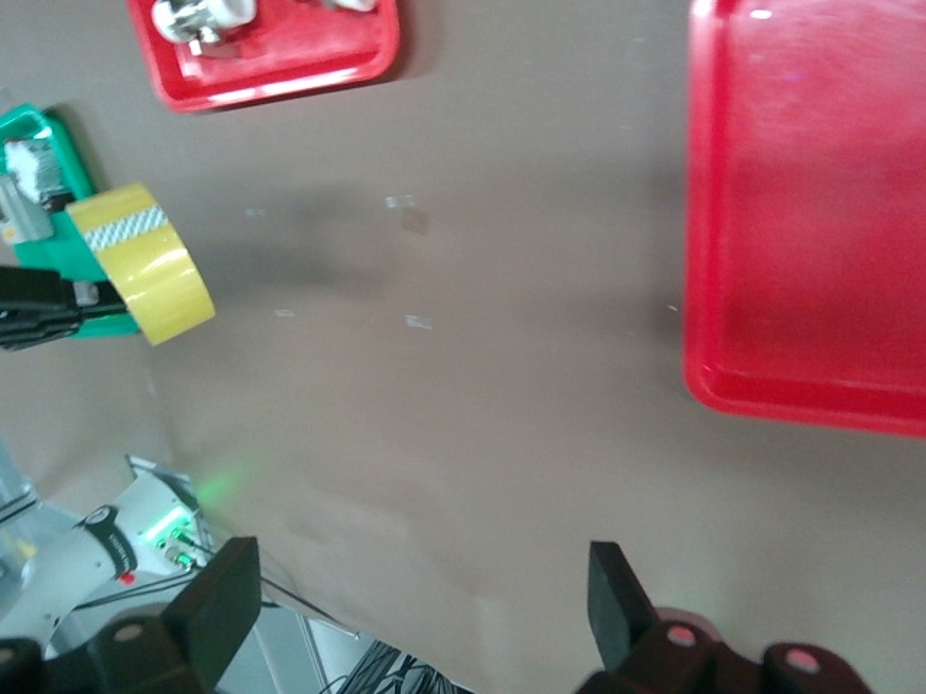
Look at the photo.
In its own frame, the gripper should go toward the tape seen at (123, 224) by 206 millimeters left and 116 millimeters up.
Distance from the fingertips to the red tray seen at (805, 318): 394 millimeters.
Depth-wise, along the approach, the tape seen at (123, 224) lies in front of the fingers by 206 millimeters.
